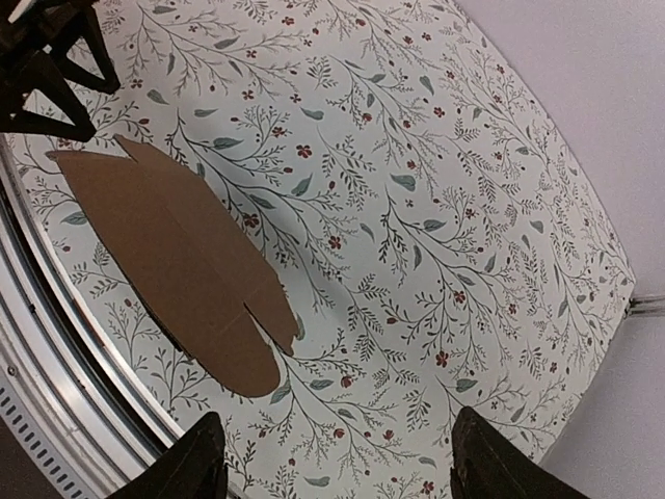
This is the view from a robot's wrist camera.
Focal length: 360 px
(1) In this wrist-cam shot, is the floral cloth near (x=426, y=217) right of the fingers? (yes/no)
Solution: yes
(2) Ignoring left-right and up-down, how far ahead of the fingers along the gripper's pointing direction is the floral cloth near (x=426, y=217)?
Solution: 31.8 centimetres
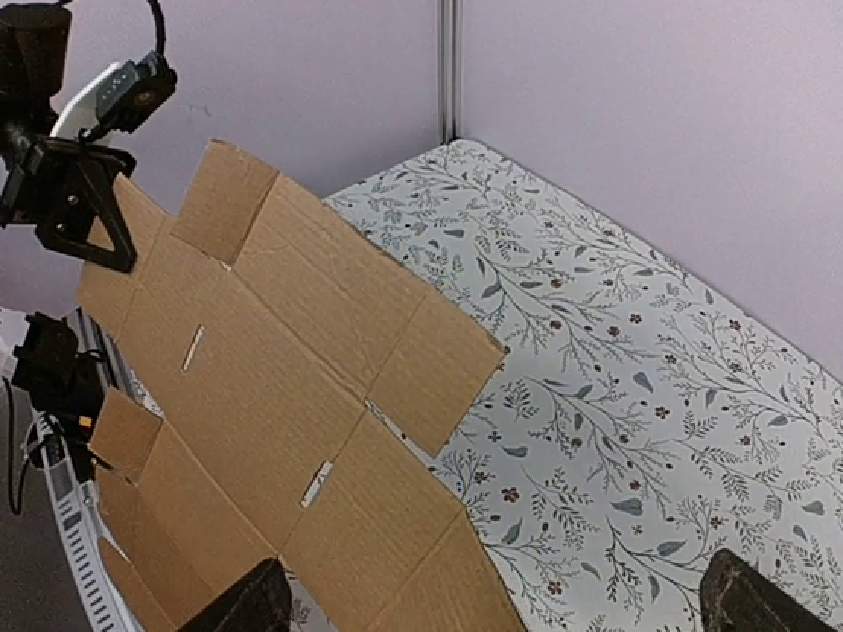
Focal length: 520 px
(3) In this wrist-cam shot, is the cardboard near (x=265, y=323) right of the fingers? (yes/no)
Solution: no
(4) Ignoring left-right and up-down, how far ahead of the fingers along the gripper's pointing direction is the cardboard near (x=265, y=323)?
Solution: 14.5 centimetres
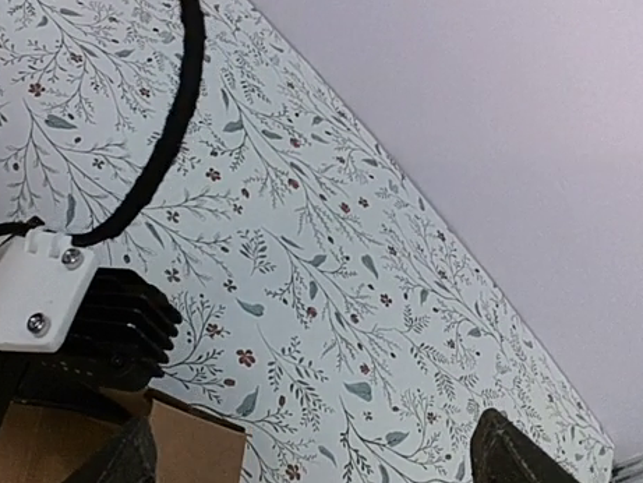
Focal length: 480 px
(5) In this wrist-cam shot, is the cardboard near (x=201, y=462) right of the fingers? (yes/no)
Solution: no
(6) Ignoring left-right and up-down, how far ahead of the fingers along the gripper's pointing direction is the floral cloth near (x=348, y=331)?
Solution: 30.4 centimetres
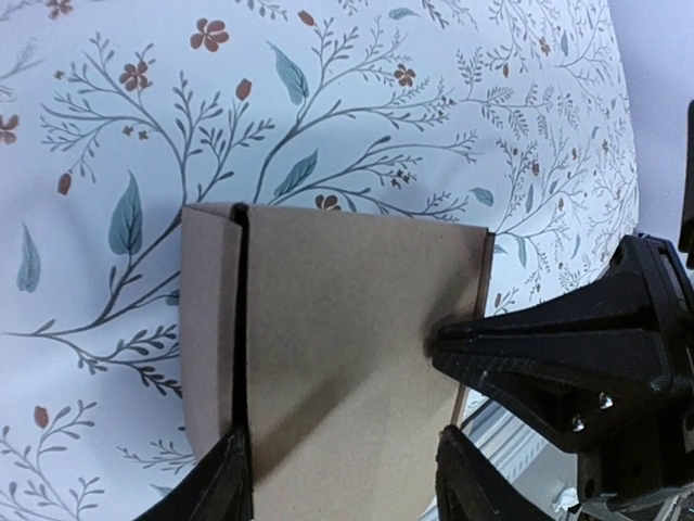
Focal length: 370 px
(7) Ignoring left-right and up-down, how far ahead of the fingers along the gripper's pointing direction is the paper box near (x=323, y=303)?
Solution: 2.5 centimetres
